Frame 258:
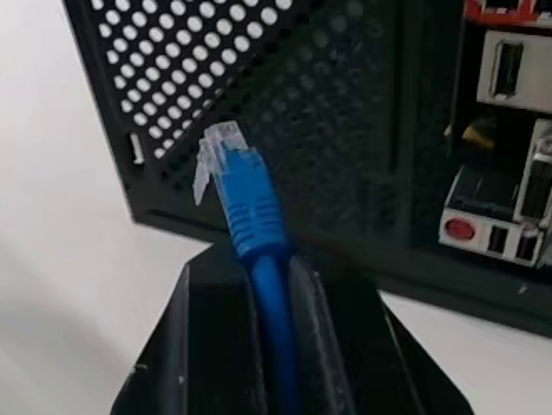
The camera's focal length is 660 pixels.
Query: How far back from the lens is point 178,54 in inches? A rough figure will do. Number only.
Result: 8
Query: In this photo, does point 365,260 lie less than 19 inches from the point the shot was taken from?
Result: yep
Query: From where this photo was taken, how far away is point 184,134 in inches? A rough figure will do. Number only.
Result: 9
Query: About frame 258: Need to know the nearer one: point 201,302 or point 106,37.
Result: point 201,302
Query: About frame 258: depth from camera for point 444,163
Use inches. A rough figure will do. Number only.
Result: 8
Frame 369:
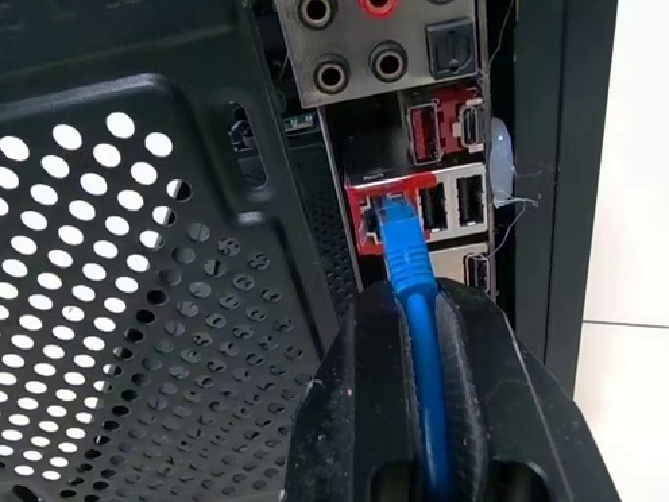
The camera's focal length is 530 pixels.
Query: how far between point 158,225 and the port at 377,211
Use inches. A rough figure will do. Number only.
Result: 2
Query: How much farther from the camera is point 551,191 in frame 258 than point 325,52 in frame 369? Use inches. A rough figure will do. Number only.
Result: 4
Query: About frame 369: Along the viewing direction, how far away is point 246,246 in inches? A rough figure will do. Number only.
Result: 5
